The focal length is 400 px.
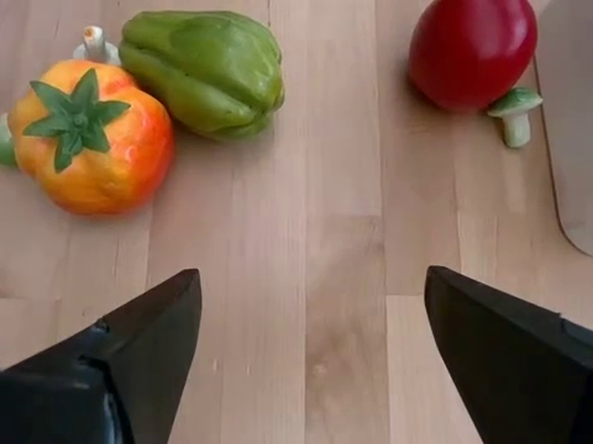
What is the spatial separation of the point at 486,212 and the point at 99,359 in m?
0.254

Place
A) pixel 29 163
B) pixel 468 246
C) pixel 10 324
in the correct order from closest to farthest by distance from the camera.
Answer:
1. pixel 29 163
2. pixel 10 324
3. pixel 468 246

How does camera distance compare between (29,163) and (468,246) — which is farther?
(468,246)

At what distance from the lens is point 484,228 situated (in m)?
0.261

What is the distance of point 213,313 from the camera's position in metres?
0.229

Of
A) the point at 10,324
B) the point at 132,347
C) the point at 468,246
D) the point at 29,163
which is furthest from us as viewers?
the point at 468,246

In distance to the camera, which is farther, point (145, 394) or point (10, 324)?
point (10, 324)

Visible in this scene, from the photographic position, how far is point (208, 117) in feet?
0.691

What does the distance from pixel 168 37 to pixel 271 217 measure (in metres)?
0.115

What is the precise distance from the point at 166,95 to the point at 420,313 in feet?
0.626

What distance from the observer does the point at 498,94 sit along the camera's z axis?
0.246 meters

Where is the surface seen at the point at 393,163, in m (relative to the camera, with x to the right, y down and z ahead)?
(0.061, -0.037, 0.264)

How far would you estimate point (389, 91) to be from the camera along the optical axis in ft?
0.903

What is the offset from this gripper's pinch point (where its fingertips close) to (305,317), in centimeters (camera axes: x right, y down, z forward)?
(0.2, 3.6, 12.6)

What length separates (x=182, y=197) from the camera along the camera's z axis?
242mm

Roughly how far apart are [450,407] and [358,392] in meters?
0.053

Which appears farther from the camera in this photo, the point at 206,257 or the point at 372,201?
the point at 372,201

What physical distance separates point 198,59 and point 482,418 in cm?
19.3

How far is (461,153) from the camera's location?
0.271m

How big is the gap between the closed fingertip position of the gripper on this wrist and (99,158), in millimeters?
129

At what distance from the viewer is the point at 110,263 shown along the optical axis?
0.229 meters

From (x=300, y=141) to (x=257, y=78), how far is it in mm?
60

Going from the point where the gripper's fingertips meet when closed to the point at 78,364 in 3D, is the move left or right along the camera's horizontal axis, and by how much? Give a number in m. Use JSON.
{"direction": "left", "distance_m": 0.037}

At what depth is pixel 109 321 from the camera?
2.96 inches

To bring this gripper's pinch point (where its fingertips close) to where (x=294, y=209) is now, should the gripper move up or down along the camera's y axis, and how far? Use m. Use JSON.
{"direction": "up", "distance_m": 0.027}

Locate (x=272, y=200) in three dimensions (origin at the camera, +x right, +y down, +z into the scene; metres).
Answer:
(-0.015, -0.013, 0.249)

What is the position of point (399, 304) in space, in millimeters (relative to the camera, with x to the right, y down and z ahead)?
(61, 49, 244)
